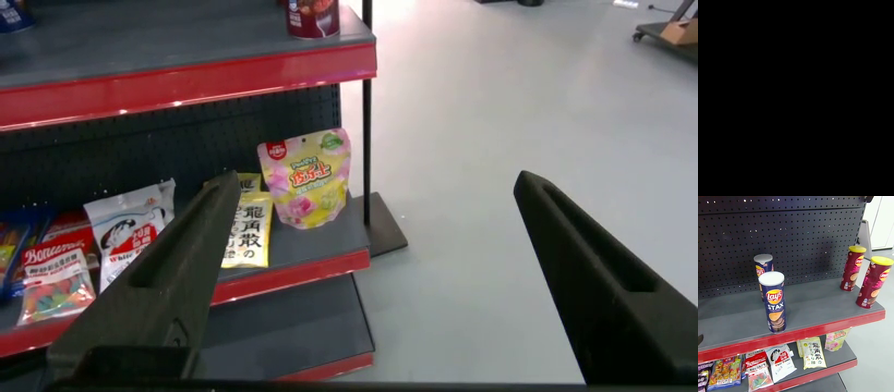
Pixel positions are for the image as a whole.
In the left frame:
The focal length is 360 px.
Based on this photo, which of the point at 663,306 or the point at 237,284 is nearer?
the point at 663,306

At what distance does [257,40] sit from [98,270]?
55.3 cm

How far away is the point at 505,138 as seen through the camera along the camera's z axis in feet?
6.054

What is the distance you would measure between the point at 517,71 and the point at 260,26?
2234 mm

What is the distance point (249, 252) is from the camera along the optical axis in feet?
2.284

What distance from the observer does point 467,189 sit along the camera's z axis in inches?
62.77

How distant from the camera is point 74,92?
1.209 ft

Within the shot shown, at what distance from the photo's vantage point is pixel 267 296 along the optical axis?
1.095m

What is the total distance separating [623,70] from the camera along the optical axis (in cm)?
231.8

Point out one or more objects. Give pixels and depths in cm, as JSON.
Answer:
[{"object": "yellow-green pouch", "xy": [308, 180], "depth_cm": 68.8}]

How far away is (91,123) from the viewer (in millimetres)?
698

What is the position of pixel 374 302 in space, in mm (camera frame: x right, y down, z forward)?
(79, 353, 1211)

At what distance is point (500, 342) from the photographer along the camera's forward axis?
112.6cm

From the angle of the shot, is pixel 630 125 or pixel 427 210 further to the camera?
pixel 630 125

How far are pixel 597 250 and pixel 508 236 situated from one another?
1.442 metres

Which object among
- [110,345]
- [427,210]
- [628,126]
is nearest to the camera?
[110,345]

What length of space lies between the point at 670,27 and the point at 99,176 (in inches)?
132.90

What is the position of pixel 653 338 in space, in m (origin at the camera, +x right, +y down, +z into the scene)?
(0.056, 0.026, 0.068)
